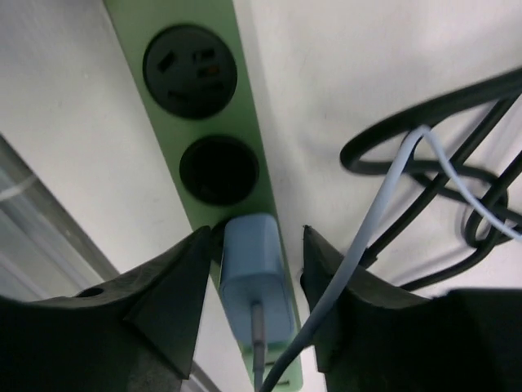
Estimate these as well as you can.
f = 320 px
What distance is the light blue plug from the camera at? 13 cm.
